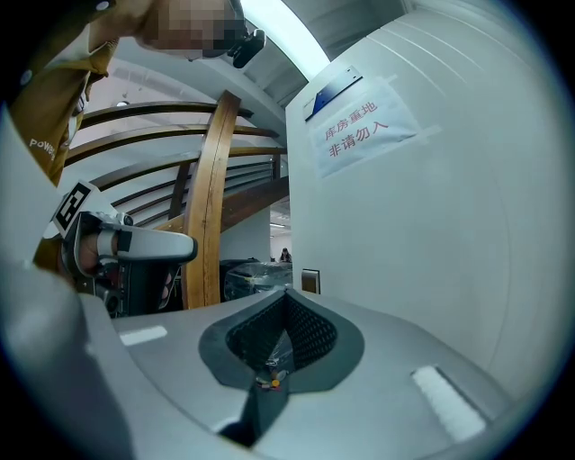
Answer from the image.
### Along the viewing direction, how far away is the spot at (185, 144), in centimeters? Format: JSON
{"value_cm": 148.3}

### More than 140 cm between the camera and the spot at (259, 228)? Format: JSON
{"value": true}

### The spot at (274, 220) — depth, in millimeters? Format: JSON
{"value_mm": 3371}

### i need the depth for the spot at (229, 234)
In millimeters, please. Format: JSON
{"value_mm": 2259}

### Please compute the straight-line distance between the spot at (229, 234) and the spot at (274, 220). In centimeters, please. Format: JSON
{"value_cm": 134.4}

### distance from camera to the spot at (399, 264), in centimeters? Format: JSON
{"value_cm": 22.4}

